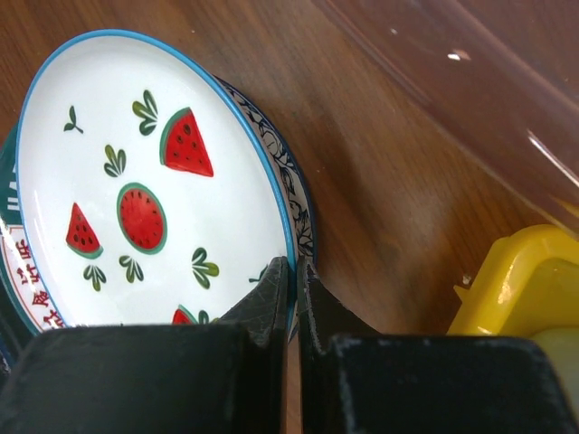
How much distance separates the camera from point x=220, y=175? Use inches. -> 7.0in.
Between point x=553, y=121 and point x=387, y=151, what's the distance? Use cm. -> 8.6cm.
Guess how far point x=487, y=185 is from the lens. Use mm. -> 198mm.
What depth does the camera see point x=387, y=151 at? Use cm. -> 20.6cm.
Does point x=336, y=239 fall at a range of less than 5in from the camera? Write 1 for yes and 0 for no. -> 0
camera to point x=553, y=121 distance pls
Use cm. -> 18.5cm.
